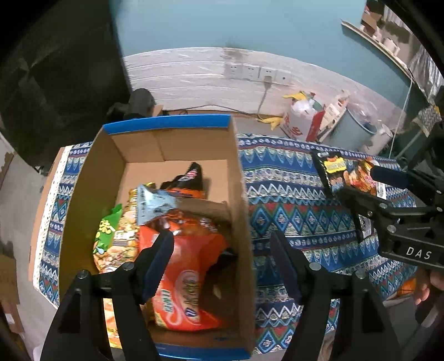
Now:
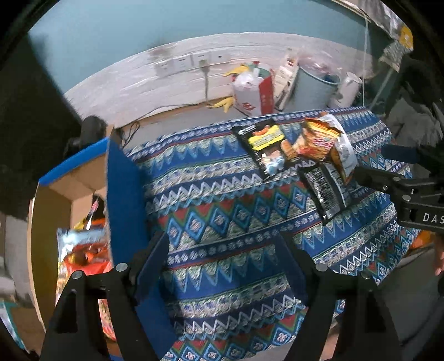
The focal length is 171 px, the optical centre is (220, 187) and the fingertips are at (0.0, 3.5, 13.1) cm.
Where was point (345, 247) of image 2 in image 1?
[369, 263]
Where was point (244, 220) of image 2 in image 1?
[312, 225]
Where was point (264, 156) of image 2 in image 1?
[331, 179]
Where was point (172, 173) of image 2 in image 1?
[264, 169]
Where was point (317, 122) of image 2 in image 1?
[370, 164]
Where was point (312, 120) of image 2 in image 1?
[367, 162]
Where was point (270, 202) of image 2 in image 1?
[329, 215]
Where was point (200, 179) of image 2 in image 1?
[286, 182]
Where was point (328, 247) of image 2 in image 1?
[359, 260]
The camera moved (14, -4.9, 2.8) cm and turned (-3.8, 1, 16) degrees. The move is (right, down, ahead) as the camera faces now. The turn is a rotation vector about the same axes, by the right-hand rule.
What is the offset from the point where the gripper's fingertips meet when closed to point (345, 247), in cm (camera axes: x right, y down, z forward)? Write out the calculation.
In image 1: (369, 263)
Lens distortion: significant, but it mostly cancels in the depth
Without the rotation = (369, 263) rotated by (3.8, -1, -16) degrees = (374, 207)
Parallax in y = 207 − 247 = -40 px
Pixels from centre = 207 − 187 = 20 px
Depth = (focal length × move down − pixels from centre × move ahead) / parallax = (171 × (-4.9) − 20 × 2.8) / (-40) = (-837.9 − 56) / (-40) = -893.9 / (-40) = 22.3 cm
Right of the camera ≈ 21.5 cm
Down from the camera ≈ 10.5 cm
Offset = (right, down, depth) − fingertips = (21.5, 10.5, 22.3) − (0.0, 3.5, 13.1) = (21.5, 7.0, 9.2) cm
Is that point where the fingertips would close? no
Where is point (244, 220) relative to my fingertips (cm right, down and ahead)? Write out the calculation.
In image 1: (312, 225)
Lens distortion: too large to triangulate
Depth by eye ≈ 25.5 cm
Right of the camera ≈ 3.6 cm
Down from the camera ≈ 5.1 cm
Offset = (right, down, depth) − fingertips = (3.6, 5.1, 25.5) − (0.0, 3.5, 13.1) = (3.6, 1.6, 12.4) cm
Is that point where the fingertips would close? no
